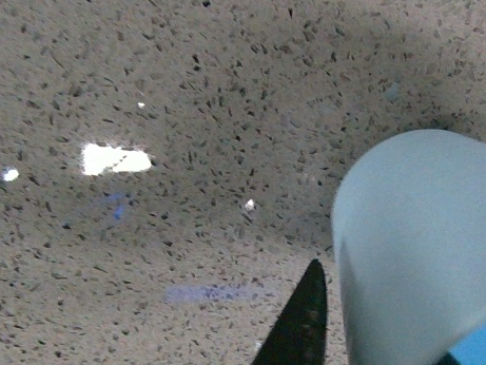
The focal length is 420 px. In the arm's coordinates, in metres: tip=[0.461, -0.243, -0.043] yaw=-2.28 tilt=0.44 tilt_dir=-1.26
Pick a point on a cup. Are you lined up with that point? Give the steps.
Cup: at (453, 266)
Going straight down, the gripper lands at: (286, 239)
Error right in the image ≈ 0.008 m
Error up in the image ≈ 0.015 m, after correcting for the viewing angle (in raw pixels, the point is below the landing spot)
Image right, in the arm's axes = (cos(yaw), sin(yaw)) = (cos(-2.28), sin(-2.28)) = (-0.651, -0.759)
Image up, in the arm's axes = (-sin(yaw), cos(yaw)) = (0.759, -0.651)
Move = error right * image right + error up * image up = 0.008 * (-0.651, -0.759) + 0.015 * (0.759, -0.651) = (0.006, -0.016) m
New position = tip + move = (0.461, -0.243) + (0.006, -0.016) = (0.467, -0.259) m
Length of the move = sqrt(0.006^2 + (-0.016)^2) = 0.017 m
Lined up (within 0.02 m)? 0.017 < 0.02, so yes
